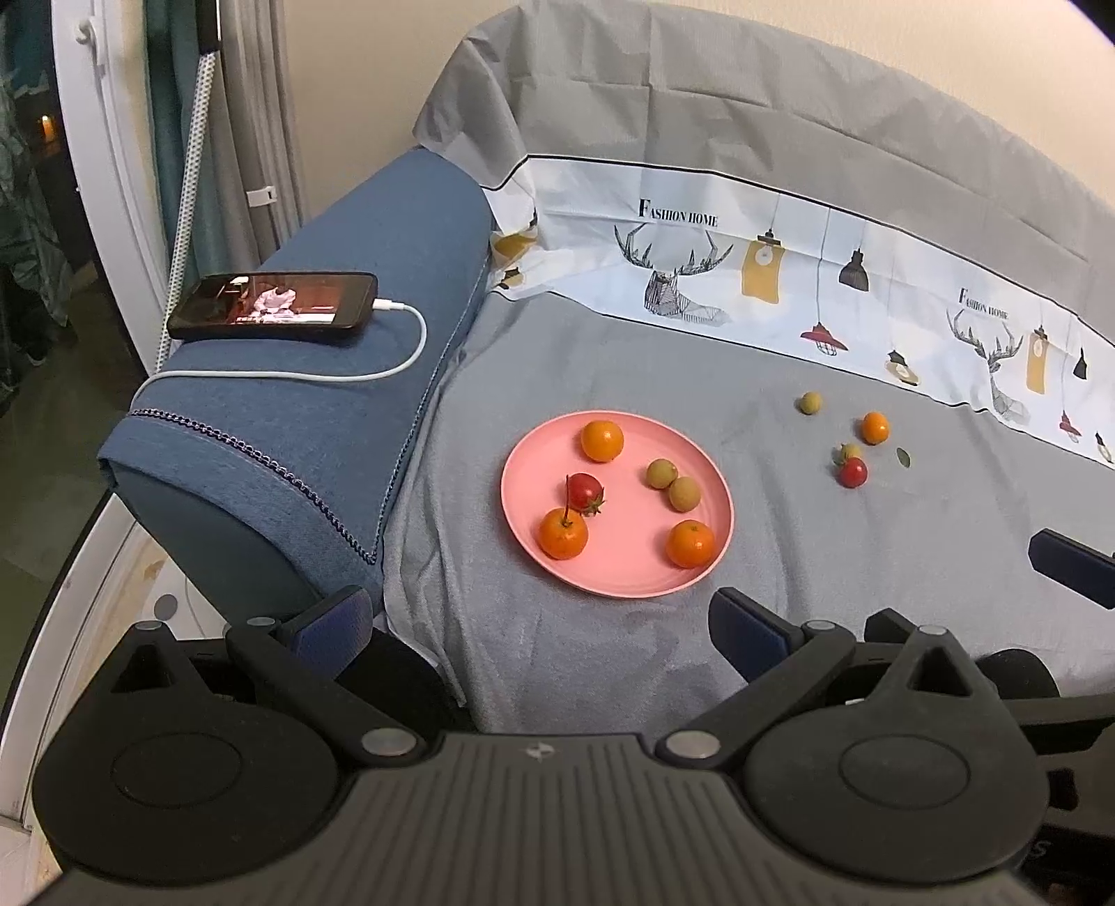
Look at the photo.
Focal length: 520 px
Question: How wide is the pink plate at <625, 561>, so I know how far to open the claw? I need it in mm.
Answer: 200 mm

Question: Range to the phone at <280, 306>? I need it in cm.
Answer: 33.2 cm

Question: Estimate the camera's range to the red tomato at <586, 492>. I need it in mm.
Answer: 429 mm

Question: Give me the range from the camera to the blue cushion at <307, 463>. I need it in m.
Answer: 0.292 m

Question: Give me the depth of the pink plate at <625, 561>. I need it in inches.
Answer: 16.2 in

